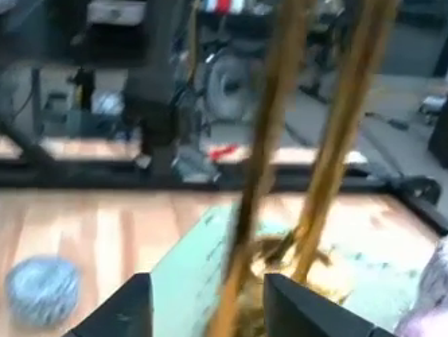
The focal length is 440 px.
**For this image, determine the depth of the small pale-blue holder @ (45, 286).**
Somewhere near 36.6 cm.

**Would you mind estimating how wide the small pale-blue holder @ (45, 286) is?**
About 5.8 cm across.

